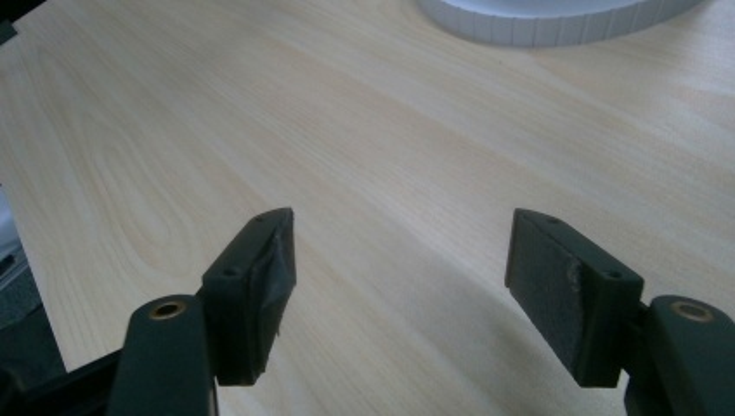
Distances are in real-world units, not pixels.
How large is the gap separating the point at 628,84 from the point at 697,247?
0.251 ft

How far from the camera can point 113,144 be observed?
23.3 centimetres

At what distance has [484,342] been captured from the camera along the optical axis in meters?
0.13

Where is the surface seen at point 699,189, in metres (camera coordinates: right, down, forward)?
(0.118, -0.006, 0.133)

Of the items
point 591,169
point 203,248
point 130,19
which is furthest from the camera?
point 130,19

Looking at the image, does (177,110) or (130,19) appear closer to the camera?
(177,110)

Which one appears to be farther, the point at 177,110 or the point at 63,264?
the point at 177,110

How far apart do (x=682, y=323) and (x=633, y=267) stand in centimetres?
7.4

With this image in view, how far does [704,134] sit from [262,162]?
18.9 cm

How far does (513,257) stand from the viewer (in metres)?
0.10

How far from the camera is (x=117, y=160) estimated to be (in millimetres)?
224

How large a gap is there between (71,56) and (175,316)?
0.35 m

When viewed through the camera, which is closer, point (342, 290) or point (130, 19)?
point (342, 290)

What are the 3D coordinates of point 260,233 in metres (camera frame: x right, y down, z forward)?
(-0.024, 0.006, 0.084)

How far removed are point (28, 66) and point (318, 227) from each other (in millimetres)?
331

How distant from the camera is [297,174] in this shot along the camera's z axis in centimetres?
18.3

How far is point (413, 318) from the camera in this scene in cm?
13.5

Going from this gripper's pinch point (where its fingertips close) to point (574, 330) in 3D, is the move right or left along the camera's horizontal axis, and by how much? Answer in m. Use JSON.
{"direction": "right", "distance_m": 0.033}

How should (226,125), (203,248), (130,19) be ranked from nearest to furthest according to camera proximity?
(203,248) → (226,125) → (130,19)

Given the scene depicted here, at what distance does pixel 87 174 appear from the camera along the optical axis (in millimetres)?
224

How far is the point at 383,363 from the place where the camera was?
5.12 inches

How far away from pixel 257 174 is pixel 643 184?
166 mm

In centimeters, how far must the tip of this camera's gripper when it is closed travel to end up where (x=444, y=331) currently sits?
4.5

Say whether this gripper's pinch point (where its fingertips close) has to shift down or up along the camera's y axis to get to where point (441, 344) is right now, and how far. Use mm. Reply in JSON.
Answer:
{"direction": "down", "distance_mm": 40}

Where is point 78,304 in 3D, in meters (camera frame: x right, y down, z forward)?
(-0.136, 0.046, 0.176)

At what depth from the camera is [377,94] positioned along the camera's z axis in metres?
0.20

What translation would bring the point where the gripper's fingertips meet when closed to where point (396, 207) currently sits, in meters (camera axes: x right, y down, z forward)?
(0.004, -0.007, 0.048)
